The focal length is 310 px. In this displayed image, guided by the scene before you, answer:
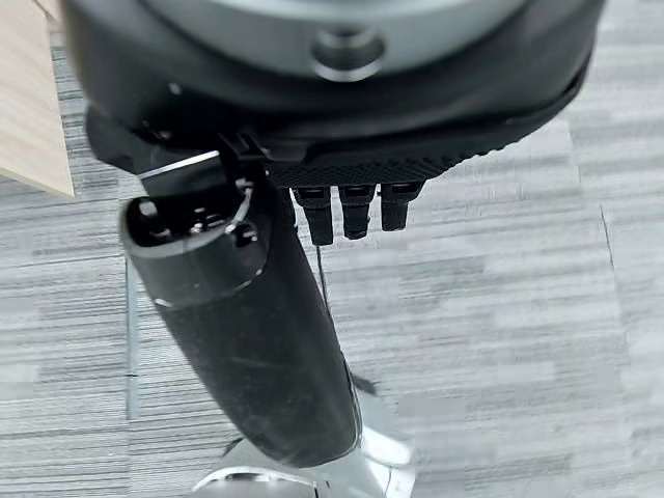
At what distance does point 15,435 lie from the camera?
1.921 feet

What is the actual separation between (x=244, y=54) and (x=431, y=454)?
0.682m

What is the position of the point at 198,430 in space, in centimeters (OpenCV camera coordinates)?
(-24.3, 31.6, 57.7)

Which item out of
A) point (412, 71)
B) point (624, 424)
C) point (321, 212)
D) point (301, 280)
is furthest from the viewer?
point (624, 424)

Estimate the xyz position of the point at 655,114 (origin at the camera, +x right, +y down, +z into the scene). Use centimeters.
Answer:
(65.9, -29.2, 62.1)

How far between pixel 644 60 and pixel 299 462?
3.188 ft

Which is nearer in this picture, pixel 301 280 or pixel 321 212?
pixel 301 280

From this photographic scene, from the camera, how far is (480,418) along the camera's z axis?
57.5cm

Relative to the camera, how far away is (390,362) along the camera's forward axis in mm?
584

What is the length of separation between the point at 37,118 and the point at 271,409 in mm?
739

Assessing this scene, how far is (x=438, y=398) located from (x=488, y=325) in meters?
0.166

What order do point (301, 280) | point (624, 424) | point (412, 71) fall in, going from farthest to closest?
1. point (624, 424)
2. point (301, 280)
3. point (412, 71)

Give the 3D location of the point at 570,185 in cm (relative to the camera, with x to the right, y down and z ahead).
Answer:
(46.7, -14.3, 60.9)

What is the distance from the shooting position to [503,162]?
61.4cm

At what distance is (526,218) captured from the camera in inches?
23.84

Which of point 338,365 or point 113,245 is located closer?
point 338,365

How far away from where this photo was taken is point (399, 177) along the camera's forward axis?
73 mm

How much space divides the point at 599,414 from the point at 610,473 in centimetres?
11.1

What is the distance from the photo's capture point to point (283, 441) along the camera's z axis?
0.095m

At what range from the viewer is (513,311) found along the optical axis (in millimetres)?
591

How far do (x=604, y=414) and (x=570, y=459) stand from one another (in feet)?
0.341

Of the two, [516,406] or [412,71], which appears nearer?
[412,71]

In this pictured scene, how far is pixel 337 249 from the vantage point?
0.598 meters
